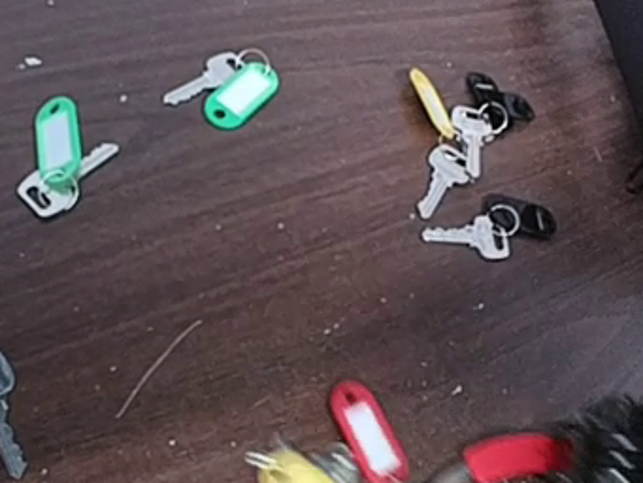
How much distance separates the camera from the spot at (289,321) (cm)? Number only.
28
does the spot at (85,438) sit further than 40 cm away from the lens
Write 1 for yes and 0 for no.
0
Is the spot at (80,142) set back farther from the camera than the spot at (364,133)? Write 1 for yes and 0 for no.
0
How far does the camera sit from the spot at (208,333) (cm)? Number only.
27
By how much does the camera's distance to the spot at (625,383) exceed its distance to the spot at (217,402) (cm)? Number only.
7
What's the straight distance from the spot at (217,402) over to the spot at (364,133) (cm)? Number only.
17
